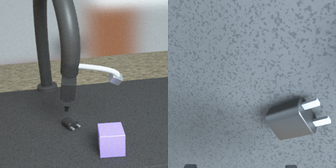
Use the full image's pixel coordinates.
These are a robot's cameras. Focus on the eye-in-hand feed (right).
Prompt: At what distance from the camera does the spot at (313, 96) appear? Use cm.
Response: 17.4 centimetres

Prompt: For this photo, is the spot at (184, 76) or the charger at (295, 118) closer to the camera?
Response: the charger at (295, 118)

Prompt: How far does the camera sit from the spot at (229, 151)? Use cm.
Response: 29.4 centimetres

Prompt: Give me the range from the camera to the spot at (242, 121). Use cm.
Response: 24.0 centimetres

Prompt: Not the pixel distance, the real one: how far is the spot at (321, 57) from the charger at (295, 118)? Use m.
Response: 0.061 metres

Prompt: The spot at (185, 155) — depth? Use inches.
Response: 14.7 inches

